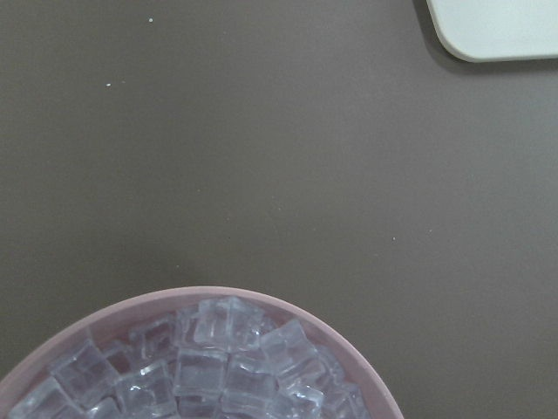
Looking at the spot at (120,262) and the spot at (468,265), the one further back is the spot at (468,265).
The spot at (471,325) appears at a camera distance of 12.1 in.
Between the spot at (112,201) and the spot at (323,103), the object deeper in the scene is the spot at (323,103).
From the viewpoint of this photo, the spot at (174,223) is 11.1 in away.
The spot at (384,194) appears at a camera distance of 12.6 in.
